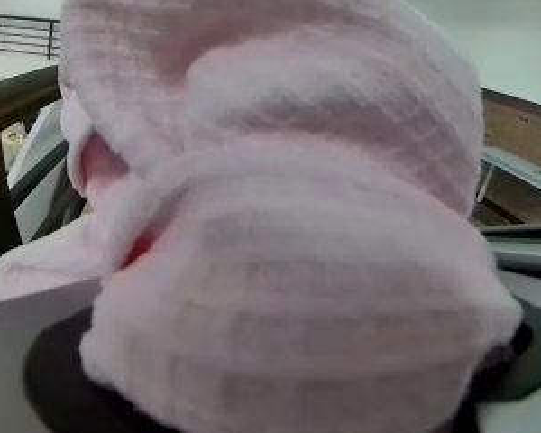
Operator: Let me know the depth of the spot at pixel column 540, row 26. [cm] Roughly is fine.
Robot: 165 cm
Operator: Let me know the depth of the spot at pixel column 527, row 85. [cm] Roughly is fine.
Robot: 203 cm
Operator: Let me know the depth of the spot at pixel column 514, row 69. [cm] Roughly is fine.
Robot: 212 cm
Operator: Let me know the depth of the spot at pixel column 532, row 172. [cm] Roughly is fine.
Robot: 183 cm
